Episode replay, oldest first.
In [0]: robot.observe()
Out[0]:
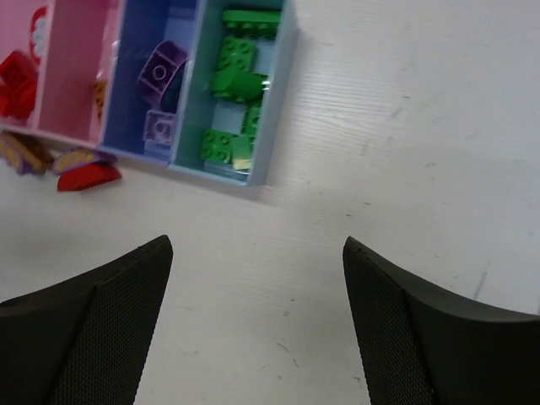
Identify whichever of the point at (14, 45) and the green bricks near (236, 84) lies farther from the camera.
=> the point at (14, 45)
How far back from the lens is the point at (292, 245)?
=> around 354 millimeters
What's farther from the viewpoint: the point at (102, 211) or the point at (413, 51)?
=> the point at (102, 211)
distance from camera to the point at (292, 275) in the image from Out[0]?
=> around 356 millimeters
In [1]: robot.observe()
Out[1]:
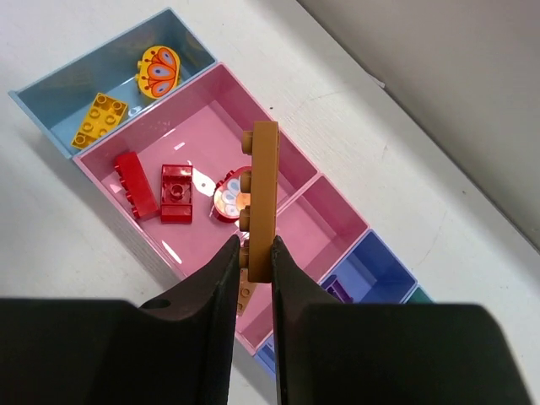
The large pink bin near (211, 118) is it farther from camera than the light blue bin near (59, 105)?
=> yes
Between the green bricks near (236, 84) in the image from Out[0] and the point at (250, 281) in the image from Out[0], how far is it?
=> around 204 millimeters
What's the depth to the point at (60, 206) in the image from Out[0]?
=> around 406 millimeters
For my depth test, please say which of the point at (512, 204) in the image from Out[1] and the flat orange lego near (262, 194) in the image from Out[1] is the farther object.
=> the point at (512, 204) in the image from Out[1]
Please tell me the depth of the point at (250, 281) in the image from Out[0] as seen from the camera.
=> around 366 millimeters
